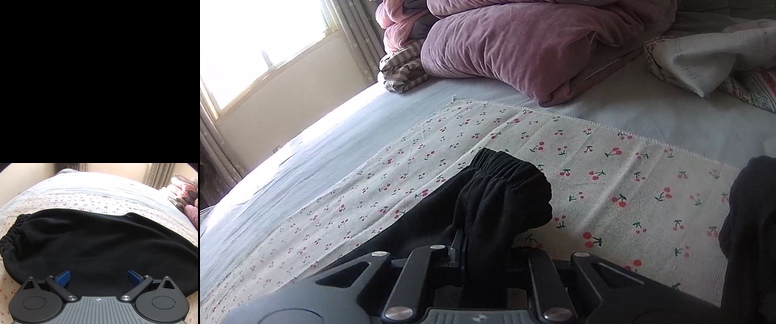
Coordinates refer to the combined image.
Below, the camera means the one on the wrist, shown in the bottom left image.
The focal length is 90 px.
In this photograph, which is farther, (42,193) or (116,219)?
(42,193)

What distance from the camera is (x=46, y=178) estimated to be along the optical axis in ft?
3.95

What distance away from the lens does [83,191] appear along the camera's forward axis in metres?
0.41

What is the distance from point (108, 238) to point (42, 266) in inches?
5.84

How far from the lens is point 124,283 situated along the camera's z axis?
5.95 inches

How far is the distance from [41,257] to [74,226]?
9.9 cm

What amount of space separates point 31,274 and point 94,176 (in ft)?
3.29

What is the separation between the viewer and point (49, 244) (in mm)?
168

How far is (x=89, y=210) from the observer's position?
0.28 meters

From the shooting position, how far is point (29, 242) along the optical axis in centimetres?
14.4

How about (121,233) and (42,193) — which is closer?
(121,233)

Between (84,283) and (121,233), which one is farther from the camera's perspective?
(121,233)

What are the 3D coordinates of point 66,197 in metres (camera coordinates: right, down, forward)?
(-0.140, -0.218, 0.337)

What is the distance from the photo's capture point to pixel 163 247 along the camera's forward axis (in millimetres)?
208

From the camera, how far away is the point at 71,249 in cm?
17.7

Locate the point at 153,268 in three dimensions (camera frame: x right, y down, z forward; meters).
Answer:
(0.120, 0.044, 0.177)

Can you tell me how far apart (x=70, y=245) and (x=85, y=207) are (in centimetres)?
17.8
